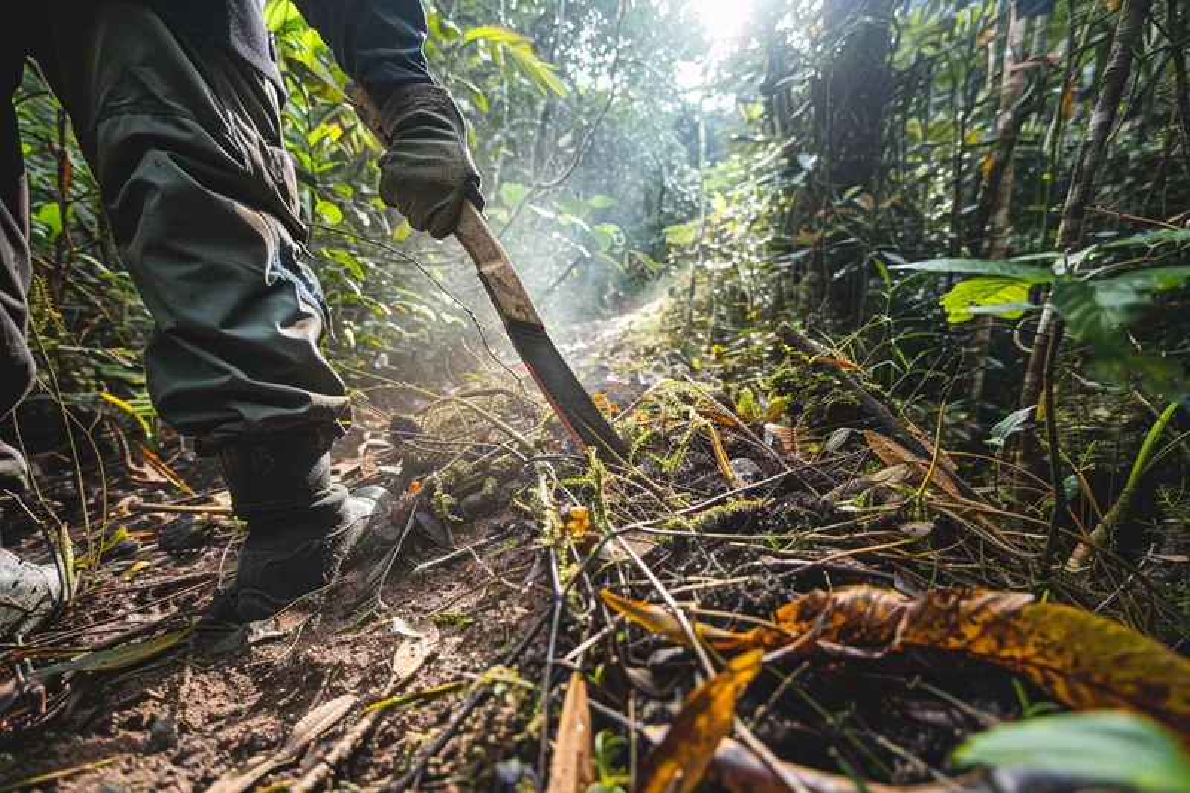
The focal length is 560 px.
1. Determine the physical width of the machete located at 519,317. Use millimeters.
The machete located at 519,317 is roughly 43mm across.
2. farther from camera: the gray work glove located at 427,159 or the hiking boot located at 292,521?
Ranking the gray work glove located at 427,159 and the hiking boot located at 292,521 by depth, the farther comes out as the gray work glove.
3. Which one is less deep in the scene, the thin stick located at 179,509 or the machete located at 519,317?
Of the thin stick located at 179,509 and the machete located at 519,317, the shallower in depth is the machete.
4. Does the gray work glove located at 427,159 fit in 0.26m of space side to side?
Yes.
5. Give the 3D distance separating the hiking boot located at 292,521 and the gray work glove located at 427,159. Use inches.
In the real scene, the hiking boot located at 292,521 and the gray work glove located at 427,159 are separated by 18.1in, point to point.
